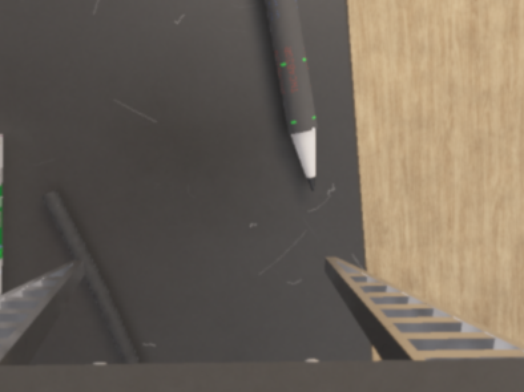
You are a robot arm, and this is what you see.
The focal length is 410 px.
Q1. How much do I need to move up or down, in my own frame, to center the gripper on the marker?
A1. Up by 0.071 metres

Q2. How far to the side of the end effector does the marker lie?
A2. Right by 0.033 metres

